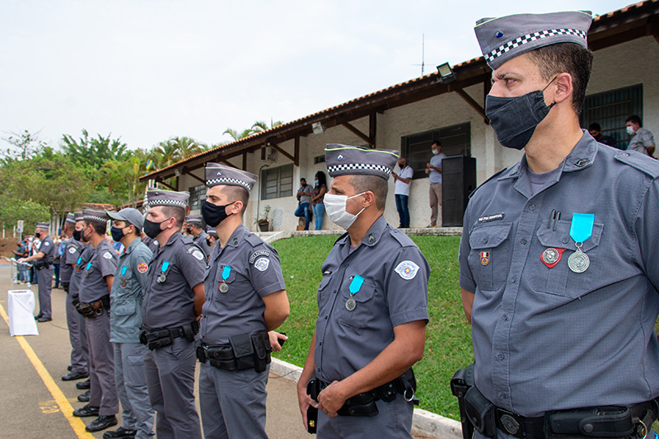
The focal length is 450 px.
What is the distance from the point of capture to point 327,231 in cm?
1210

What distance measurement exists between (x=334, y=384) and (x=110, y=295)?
3427 mm

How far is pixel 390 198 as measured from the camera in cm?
1251

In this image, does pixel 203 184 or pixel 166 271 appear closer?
pixel 166 271

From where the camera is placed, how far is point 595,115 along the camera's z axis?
902 centimetres

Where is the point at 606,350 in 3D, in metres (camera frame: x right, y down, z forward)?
(0.82, 0.39, 1.34)

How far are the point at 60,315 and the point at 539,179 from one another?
1205cm

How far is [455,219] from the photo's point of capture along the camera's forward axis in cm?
933

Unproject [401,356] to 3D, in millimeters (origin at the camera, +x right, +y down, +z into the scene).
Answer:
(333, 631, 2096)

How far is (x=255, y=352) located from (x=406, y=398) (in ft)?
3.84

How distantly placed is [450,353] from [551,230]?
12.1 feet

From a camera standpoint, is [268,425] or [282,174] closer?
[268,425]

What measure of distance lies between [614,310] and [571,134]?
60 centimetres

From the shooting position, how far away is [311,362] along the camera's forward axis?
2.54 metres

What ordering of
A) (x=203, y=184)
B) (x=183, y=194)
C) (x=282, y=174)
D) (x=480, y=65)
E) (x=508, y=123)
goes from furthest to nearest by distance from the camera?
1. (x=203, y=184)
2. (x=282, y=174)
3. (x=480, y=65)
4. (x=183, y=194)
5. (x=508, y=123)

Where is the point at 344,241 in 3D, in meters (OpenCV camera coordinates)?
(0.09, 0.13, 2.70)

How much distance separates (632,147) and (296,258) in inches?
256

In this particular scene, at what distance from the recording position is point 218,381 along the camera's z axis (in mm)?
3012

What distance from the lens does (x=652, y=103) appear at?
26.9 feet

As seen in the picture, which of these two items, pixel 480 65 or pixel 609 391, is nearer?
pixel 609 391

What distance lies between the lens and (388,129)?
13000 millimetres

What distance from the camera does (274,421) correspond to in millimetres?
4430

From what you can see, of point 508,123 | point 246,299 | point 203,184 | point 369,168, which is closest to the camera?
point 508,123
